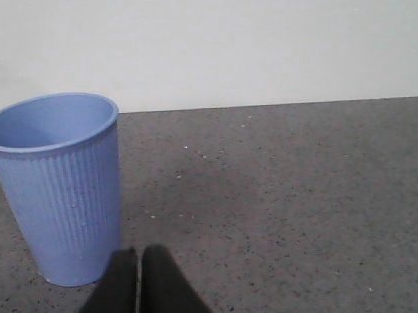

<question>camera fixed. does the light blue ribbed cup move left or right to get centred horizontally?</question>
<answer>right</answer>
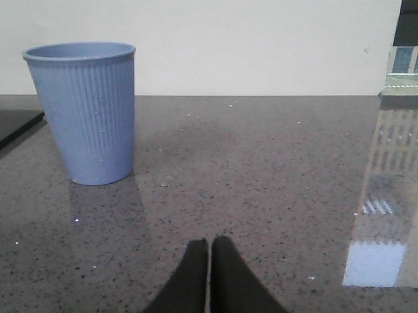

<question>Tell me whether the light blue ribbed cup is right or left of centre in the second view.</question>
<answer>left</answer>
